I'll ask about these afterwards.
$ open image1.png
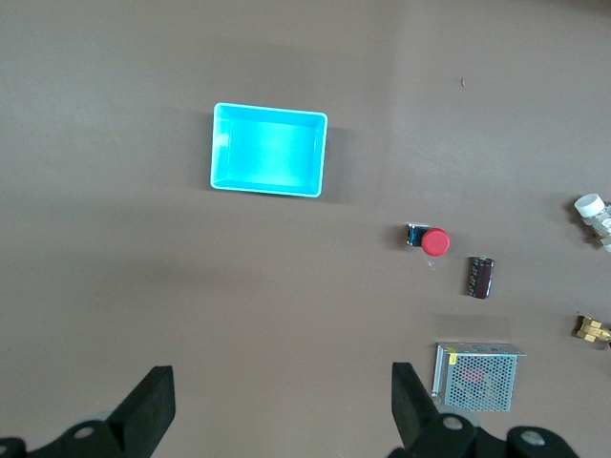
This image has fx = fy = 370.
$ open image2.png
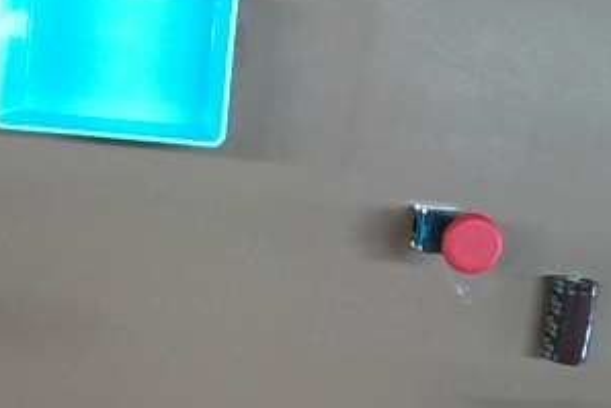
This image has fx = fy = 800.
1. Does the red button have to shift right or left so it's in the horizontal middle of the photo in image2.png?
left
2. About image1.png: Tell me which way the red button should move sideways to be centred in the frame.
left
